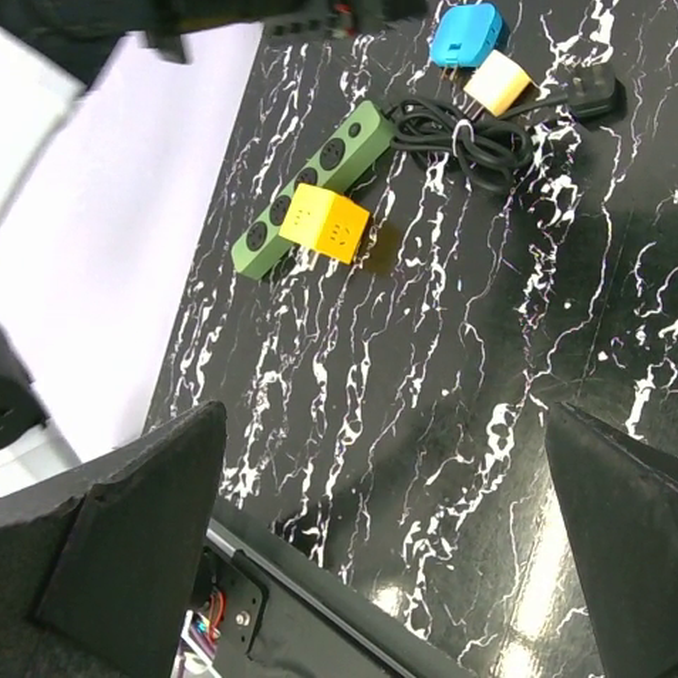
[request] If the plug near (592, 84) were pushed straight away from the yellow cube near (323, 222), which way would it move from the camera's view, right or left?
[reply] Right.
[request] Along the camera's left-right direction, which way would the yellow cube near (323, 222) have to move to get closer to the plug: right or left?
[reply] Right.
[request] If fog creeps into the image from the top edge, which of the plug or the yellow cube near (323, 222) is swallowed first?
[reply] The plug.
[request] In top-left-origin pixel coordinates, would checking whether the y of the yellow cube near (323, 222) exceeds the y of the plug return true?
[reply] Yes.
